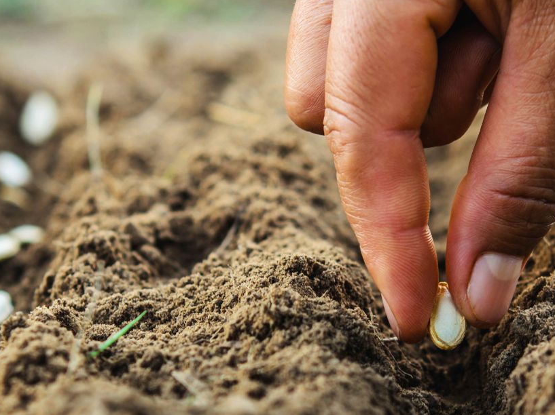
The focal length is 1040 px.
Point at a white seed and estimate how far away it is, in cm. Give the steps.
Pixel: (446, 320)
Edge pixels: (441, 282), (449, 349)
Size in pixels = sqrt((449 - 441)**2 + (349 - 282)**2) = 67 px
Real size ~ 1.5 cm
Distance = focal length * real size / size in pixels = 1040 * 1.5 / 67 = 23.3 cm
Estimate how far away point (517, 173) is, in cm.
20.3
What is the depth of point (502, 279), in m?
0.212
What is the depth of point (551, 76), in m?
0.198
